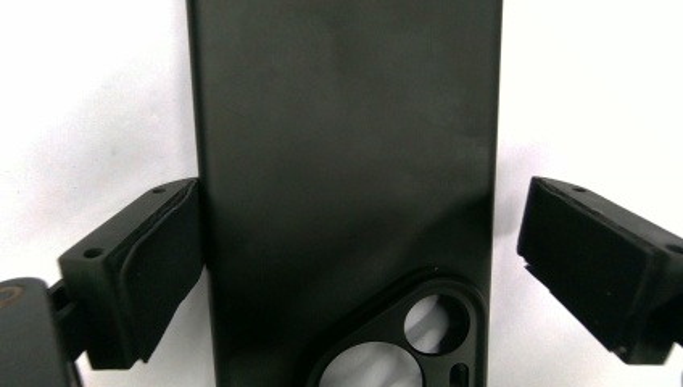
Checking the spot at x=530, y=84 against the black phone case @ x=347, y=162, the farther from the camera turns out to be the spot at x=530, y=84.
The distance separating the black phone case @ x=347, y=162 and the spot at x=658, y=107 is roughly 0.100 m.
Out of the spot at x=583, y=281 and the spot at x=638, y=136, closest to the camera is the spot at x=583, y=281.
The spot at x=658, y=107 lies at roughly 0.105 m from the camera.
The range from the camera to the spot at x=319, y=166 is 0.079 m.
